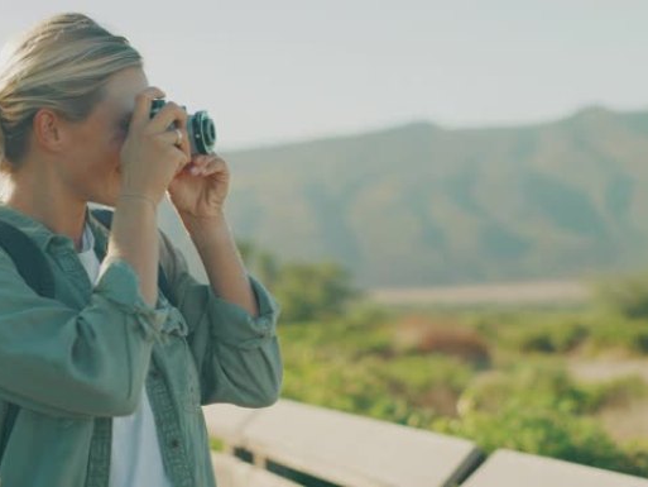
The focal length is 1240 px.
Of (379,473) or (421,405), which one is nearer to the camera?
(379,473)

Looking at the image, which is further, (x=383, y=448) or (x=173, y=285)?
(x=383, y=448)

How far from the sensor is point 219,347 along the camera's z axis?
225 cm

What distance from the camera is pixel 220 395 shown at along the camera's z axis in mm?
2276

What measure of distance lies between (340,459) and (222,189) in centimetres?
170

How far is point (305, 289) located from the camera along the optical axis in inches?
1325

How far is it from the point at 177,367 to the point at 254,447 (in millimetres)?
2270

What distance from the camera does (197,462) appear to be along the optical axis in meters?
2.06

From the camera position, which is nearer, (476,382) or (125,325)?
(125,325)

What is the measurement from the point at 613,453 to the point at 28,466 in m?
3.92

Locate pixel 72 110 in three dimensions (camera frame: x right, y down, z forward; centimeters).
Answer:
(-40, -21, 199)

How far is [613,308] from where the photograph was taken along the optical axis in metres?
31.0

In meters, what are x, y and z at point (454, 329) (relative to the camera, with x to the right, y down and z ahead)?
(2.39, 1.58, 22.82)

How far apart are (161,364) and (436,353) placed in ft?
59.2

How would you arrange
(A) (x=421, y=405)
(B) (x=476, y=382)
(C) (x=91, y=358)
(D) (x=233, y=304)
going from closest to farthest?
(C) (x=91, y=358), (D) (x=233, y=304), (A) (x=421, y=405), (B) (x=476, y=382)

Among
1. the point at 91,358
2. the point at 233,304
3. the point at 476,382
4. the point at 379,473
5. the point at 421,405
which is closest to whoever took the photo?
the point at 91,358

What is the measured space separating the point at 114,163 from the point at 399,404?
5728 millimetres

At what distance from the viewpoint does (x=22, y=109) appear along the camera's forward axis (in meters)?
2.00

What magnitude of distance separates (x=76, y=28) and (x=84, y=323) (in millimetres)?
502

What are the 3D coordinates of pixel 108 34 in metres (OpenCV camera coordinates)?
(-0.36, -0.35, 2.05)

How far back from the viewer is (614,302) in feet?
101

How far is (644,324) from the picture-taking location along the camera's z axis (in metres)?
23.5

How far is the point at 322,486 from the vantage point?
4.09m
